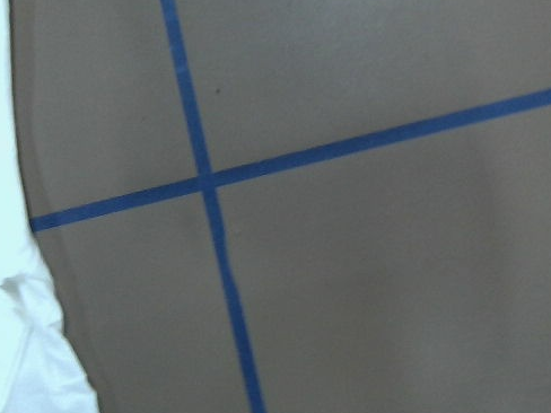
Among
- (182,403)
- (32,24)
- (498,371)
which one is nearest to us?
(498,371)

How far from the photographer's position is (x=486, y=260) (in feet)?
1.025

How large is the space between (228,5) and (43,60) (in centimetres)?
13.5

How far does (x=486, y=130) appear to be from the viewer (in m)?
0.317

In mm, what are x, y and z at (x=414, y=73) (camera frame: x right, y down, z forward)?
(88, -83, 326)

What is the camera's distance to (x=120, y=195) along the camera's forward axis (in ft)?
1.161

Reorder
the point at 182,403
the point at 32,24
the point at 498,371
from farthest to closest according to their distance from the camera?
the point at 32,24
the point at 182,403
the point at 498,371

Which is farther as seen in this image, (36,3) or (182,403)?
(36,3)

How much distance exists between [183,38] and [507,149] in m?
0.221

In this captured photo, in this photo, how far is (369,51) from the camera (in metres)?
0.331

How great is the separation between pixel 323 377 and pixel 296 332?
0.032 m

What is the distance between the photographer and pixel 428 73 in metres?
0.324

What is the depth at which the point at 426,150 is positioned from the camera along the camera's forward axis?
1.056 feet

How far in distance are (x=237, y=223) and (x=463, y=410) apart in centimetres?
18.0

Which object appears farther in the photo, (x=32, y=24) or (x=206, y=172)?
(x=32, y=24)

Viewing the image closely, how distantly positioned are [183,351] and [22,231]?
0.445 feet

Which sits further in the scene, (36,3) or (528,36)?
(36,3)

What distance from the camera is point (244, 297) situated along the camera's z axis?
336 millimetres

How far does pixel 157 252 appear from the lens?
0.347 meters

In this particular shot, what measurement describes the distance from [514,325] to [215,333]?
0.185 metres

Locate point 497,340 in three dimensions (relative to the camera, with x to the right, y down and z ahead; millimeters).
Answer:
(134, 81, 308)

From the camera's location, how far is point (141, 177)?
35.2 centimetres

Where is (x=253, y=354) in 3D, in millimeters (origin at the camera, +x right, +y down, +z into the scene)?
(-14, 95, 333)
